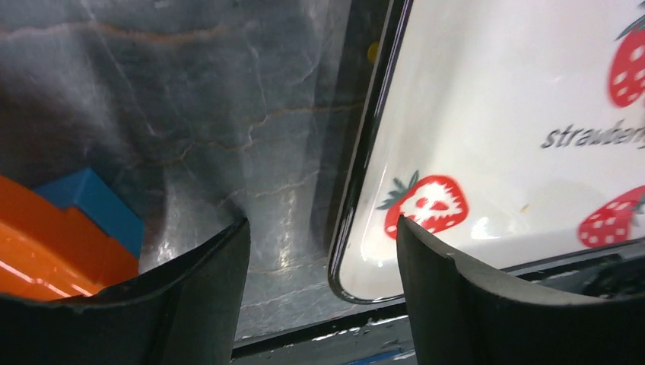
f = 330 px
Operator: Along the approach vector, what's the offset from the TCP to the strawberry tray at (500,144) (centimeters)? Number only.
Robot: 4.3
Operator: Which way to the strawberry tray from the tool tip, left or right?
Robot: right
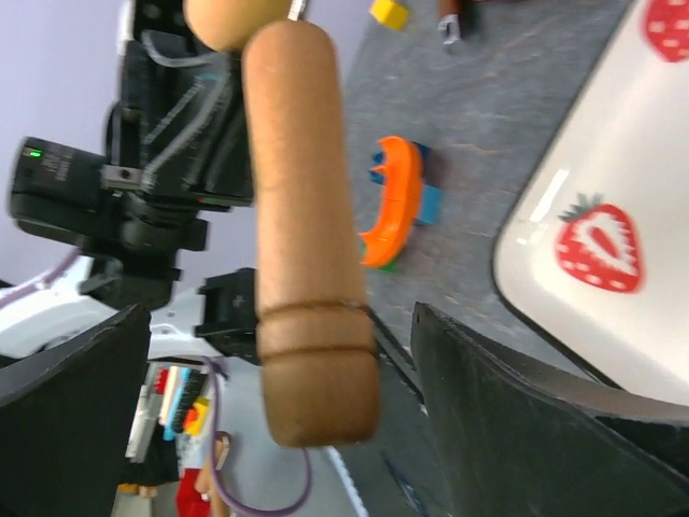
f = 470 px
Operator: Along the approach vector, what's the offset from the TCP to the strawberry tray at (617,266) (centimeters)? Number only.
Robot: 8.0
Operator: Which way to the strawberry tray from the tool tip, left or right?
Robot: right
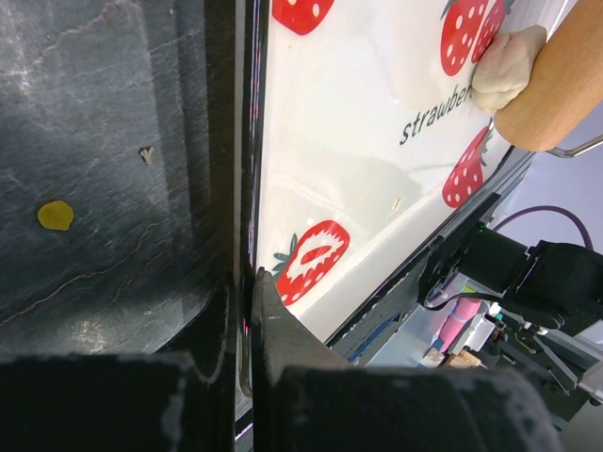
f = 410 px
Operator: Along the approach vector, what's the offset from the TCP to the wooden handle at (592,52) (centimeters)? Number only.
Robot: 11.5
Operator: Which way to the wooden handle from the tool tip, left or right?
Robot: right
